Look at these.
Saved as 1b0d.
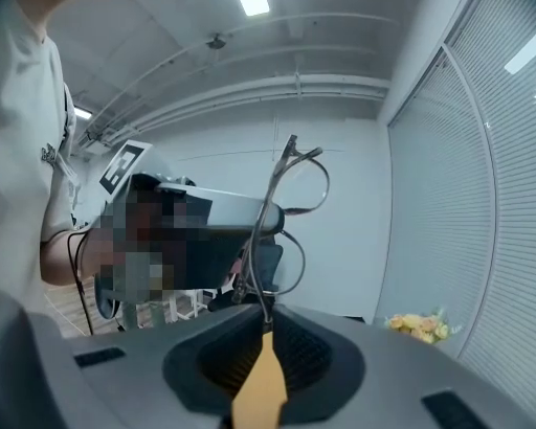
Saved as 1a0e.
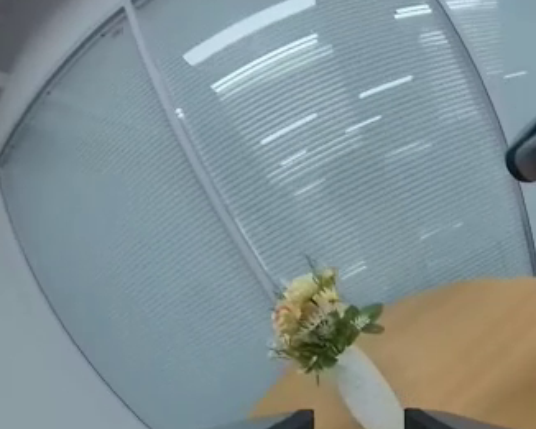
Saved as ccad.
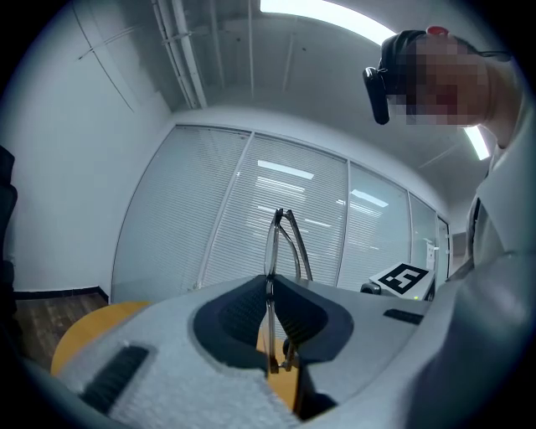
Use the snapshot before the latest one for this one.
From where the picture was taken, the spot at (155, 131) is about 98 cm away.
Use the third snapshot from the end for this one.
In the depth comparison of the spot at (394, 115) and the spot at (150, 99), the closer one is the spot at (394, 115).
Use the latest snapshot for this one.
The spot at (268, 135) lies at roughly 120 cm from the camera.
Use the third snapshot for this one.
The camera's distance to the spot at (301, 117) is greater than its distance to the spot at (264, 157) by 18 cm.
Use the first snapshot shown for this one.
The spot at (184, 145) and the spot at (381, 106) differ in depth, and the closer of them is the spot at (381, 106).
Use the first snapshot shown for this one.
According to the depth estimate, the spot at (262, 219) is 12 cm from the camera.
